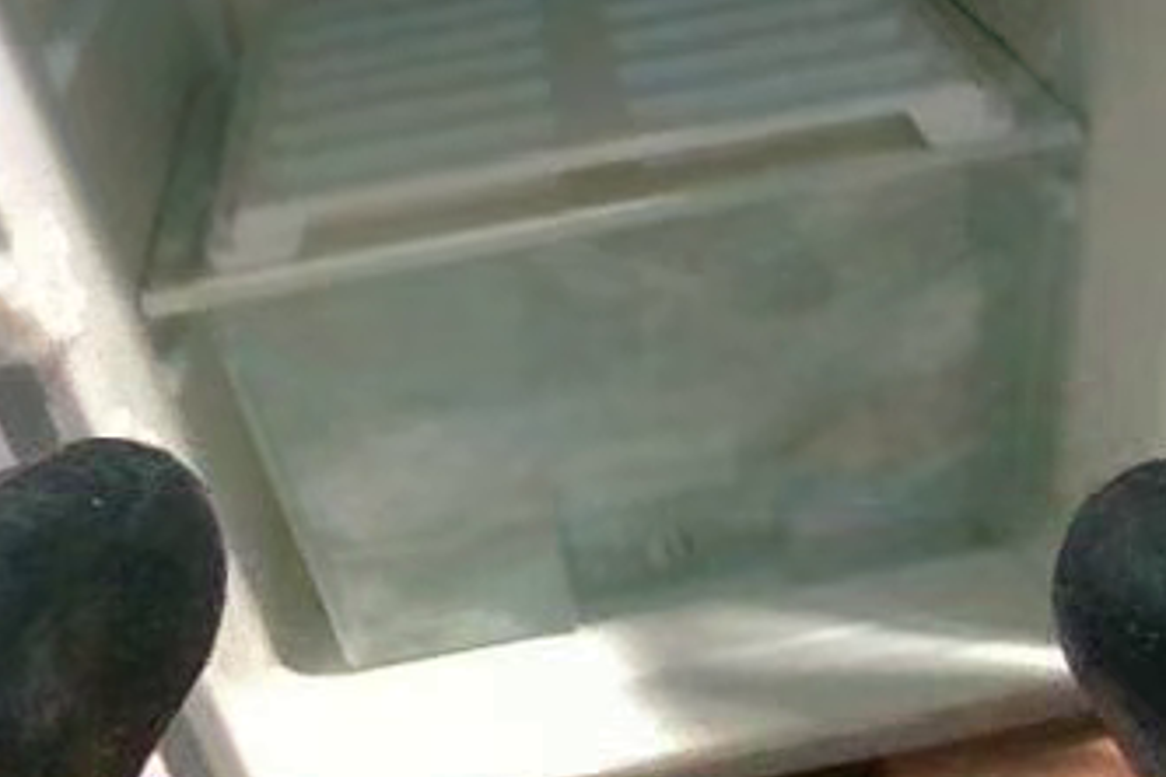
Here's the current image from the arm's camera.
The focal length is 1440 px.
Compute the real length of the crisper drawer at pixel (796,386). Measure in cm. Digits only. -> 35.7
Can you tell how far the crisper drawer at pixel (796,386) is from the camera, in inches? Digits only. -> 25.6
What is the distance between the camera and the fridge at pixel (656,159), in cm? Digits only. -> 57.8
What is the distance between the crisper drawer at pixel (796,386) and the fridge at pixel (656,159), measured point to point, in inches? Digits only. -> 5.2
